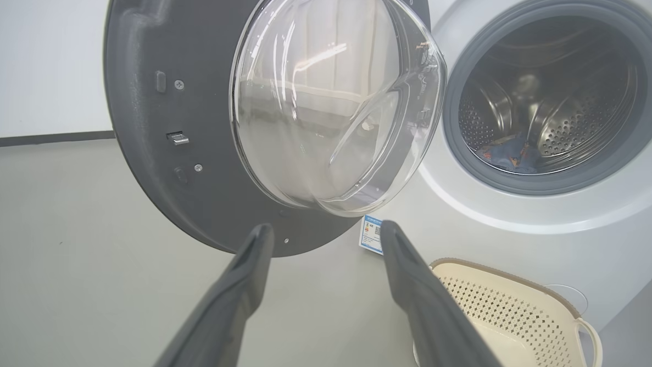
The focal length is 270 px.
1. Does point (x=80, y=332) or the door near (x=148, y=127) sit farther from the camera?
point (x=80, y=332)
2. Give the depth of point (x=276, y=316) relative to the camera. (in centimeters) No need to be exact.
58 cm
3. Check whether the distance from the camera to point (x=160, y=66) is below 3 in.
no
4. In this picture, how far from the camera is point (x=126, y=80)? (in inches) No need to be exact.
8 in
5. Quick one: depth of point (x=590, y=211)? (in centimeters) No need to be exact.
45 cm
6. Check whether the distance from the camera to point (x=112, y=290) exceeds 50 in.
no
